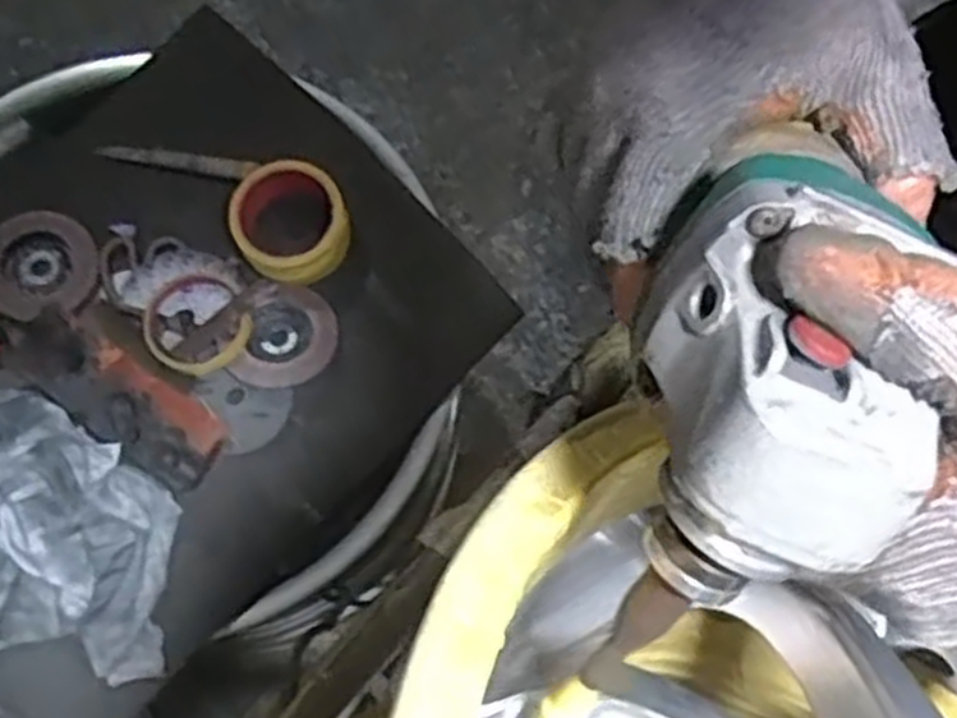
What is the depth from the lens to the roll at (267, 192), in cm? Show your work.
Opposite edges: (290, 158), (290, 283)
Real span across the line of sight ≈ 10.1 cm
Span in the image = 283 - 158 = 125 px
Focal length ≈ 1010 px
Distance from the camera = focal length * real span / span in the image = 1010 * 10.1 / 125 = 81.6 cm
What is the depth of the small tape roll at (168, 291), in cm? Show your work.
Opposite edges: (162, 288), (229, 365)
Real span across the line of sight ≈ 8.2 cm
Span in the image = sqrt((229 - 162)^2 + (365 - 288)^2) = 102 px
Distance from the camera = focal length * real span / span in the image = 1010 * 8.2 / 102 = 81.2 cm
